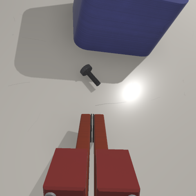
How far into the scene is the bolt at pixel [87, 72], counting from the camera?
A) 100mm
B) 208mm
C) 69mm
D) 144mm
B)
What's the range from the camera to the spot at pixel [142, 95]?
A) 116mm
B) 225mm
B)
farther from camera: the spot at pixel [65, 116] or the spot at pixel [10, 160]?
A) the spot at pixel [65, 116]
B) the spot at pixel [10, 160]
A)
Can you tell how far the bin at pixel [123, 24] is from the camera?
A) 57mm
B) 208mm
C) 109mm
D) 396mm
B)
